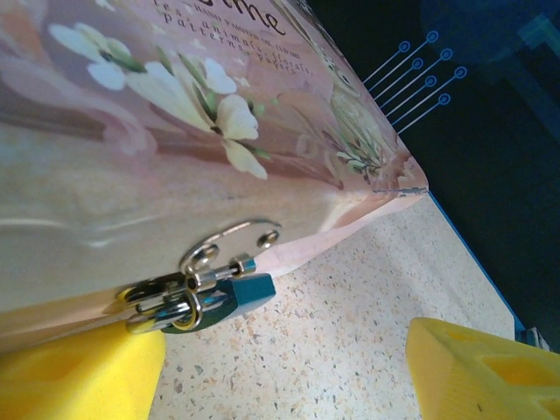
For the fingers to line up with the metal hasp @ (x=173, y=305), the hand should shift 2.5 cm to the left.
